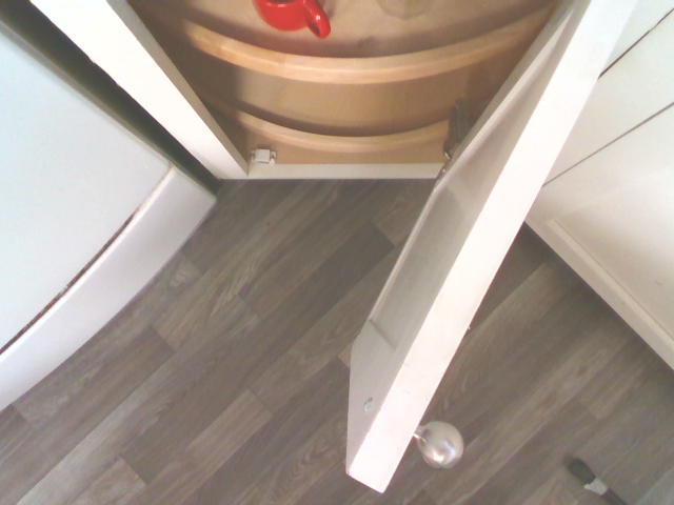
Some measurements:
Q: How far is the small catch at (264, 157) from me, looking through this camera?
A: 99.1 centimeters.
Q: Which is the closer of the two, the spot at (212, 41) or the spot at (517, 206)?
A: The spot at (517, 206).
Q: Not the pixel distance, the real one: how far is the spot at (239, 39) from the small catch at (264, 157)?
A: 32.1 centimeters.
Q: Need the closer of the spot at (239, 39) and the spot at (573, 45) to the camera.
A: The spot at (573, 45).
